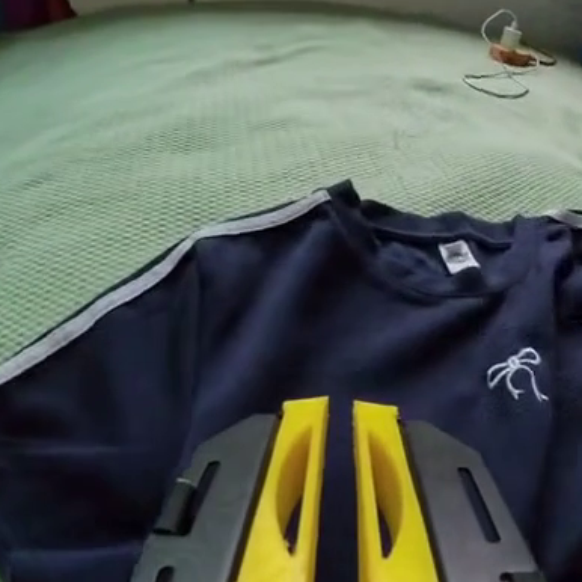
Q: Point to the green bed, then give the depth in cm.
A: (216,118), 50.1 centimetres
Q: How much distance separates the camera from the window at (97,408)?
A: No window in view, so I can't say.
